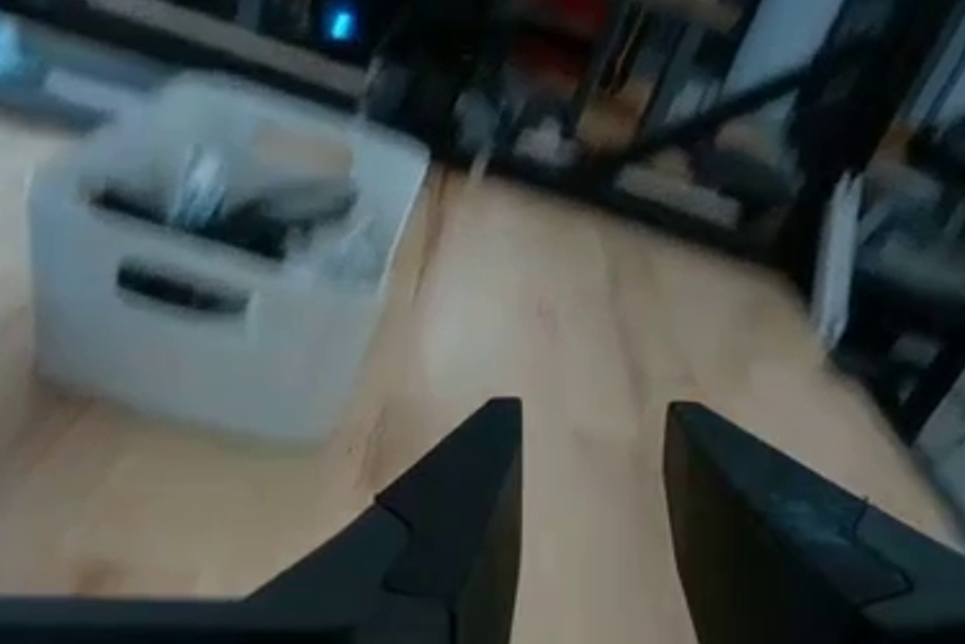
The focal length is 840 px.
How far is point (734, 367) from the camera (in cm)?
56.2
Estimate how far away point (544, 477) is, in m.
0.38
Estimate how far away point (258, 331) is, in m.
0.30
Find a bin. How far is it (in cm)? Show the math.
Pixel: (214, 333)
Endpoints: (27, 200), (386, 301)
Apparent size = √((386 - 27)² + (301 - 200)²) = 373 px
Physical size ≈ 12.6 cm
Depth = focal length × physical size / apparent size = 840 × 12.6 / 373 = 28.4 cm
